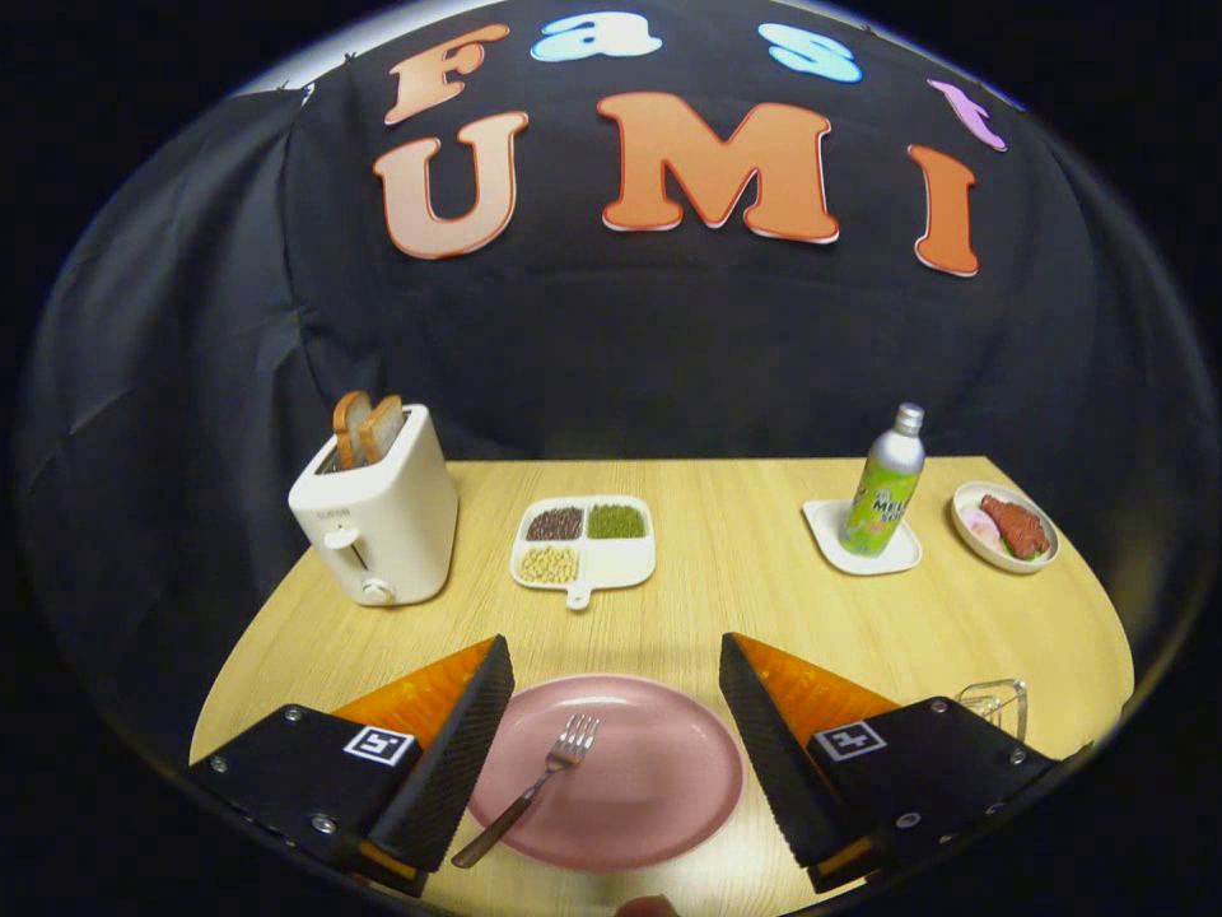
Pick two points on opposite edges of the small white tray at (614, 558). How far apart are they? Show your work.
True size: about 16.5 cm
Edges: (511, 558), (653, 547)
Apparent size = sqrt((653 - 511)^2 + (558 - 547)^2) = 142 px
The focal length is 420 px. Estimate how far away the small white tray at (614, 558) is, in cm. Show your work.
Depth = focal length * true size / apparent size = 420 * 16.5 / 142 = 48.8 cm
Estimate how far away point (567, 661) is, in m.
0.347
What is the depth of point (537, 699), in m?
0.285
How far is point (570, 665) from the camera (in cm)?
34.3
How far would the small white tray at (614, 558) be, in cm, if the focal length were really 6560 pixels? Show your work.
Depth = focal length * true size / apparent size = 6560 * 16.5 / 142 = 762.3 cm
